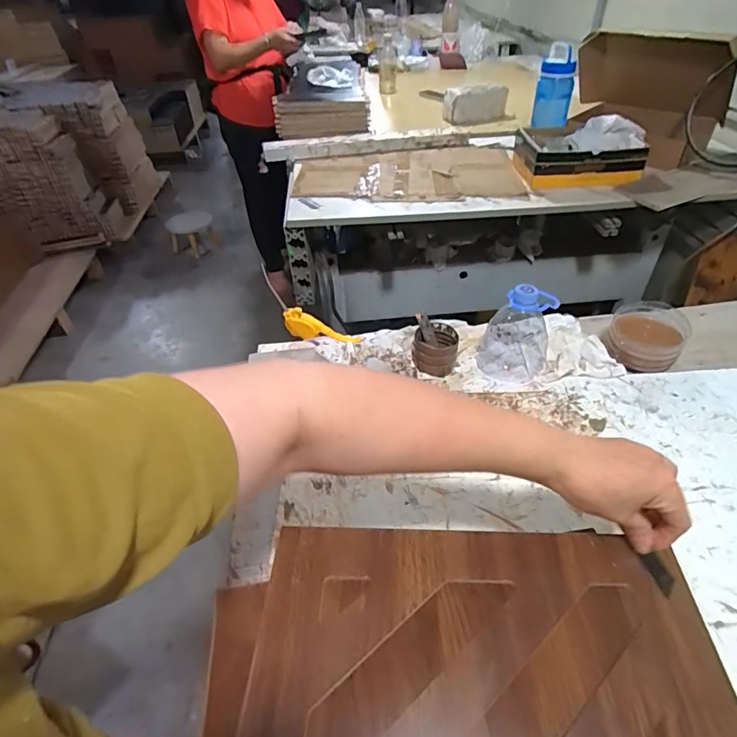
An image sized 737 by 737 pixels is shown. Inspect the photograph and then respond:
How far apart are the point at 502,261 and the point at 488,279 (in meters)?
0.08

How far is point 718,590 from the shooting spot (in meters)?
0.44

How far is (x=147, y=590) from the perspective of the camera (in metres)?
1.37

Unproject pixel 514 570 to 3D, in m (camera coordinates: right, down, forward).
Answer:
(0.118, 0.163, 0.367)

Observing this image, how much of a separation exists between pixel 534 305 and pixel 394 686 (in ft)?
1.61

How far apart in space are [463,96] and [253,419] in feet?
6.04

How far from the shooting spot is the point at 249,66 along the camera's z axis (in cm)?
215.2

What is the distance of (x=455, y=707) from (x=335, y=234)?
150.9 cm

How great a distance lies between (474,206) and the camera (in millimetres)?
1237

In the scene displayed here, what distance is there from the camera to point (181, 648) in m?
1.31

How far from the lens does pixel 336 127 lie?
1666 millimetres

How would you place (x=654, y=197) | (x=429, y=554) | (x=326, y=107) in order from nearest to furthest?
(x=429, y=554)
(x=654, y=197)
(x=326, y=107)

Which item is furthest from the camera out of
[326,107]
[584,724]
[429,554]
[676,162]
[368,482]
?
[326,107]

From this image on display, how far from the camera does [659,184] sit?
122.1 centimetres

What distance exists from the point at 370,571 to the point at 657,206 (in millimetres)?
1245

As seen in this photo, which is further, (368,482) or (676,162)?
(676,162)

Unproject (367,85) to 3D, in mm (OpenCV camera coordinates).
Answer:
(0, -1424, 2361)

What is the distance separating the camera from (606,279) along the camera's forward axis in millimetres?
1797

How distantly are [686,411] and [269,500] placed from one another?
562 millimetres

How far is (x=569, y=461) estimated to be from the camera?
33.0 cm

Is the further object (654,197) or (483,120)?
(483,120)

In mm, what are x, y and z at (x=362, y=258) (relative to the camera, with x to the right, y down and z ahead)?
(-17, -399, 1691)

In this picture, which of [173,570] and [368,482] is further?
[173,570]
